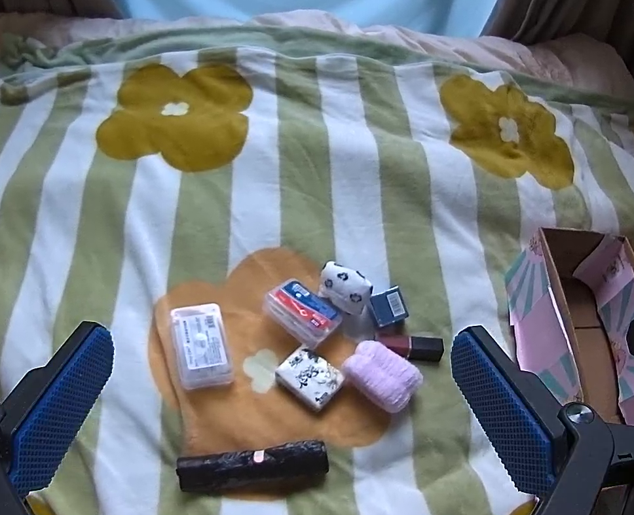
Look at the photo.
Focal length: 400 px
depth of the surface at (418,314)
Approximately 482 millimetres.
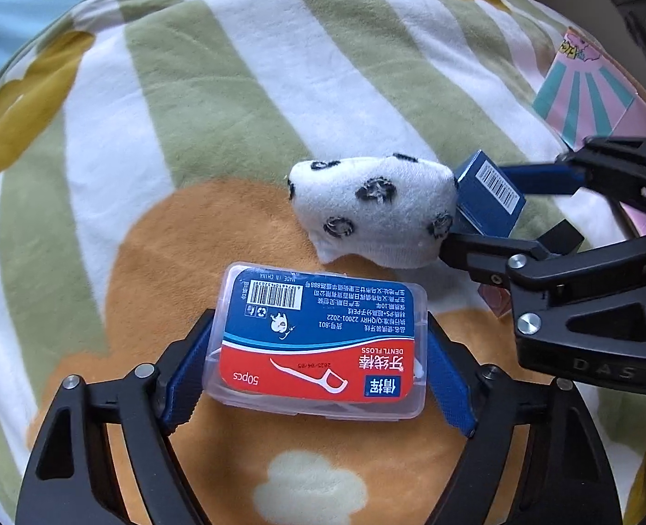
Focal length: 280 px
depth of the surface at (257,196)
Approximately 128 millimetres.
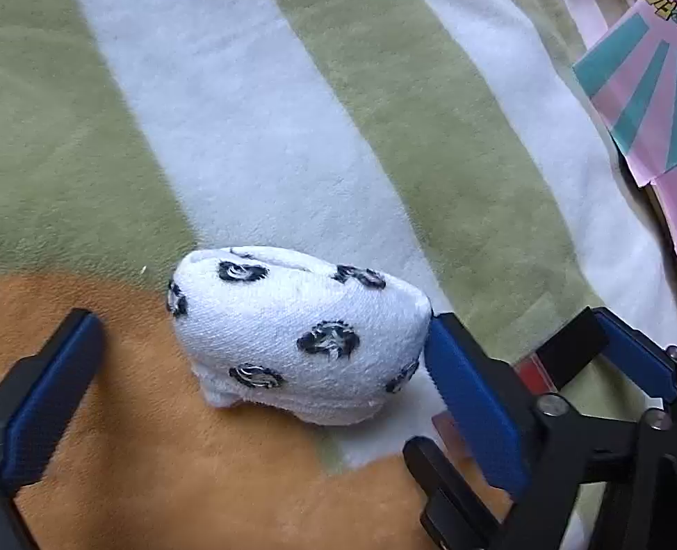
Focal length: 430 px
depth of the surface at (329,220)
Approximately 137 millimetres.
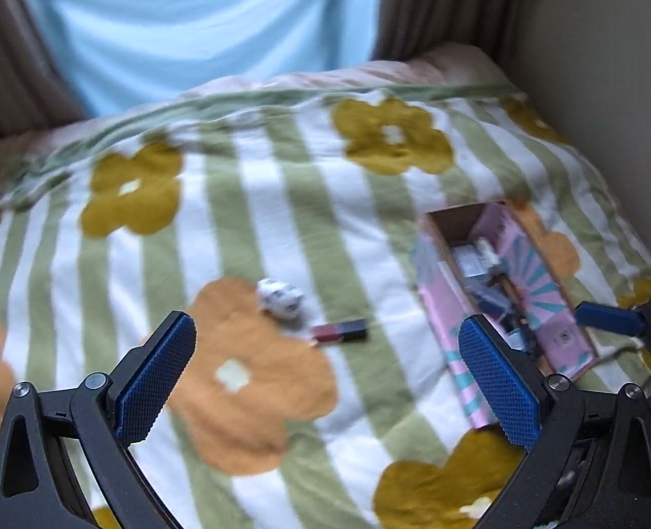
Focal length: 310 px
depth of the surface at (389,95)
Approximately 663 millimetres.
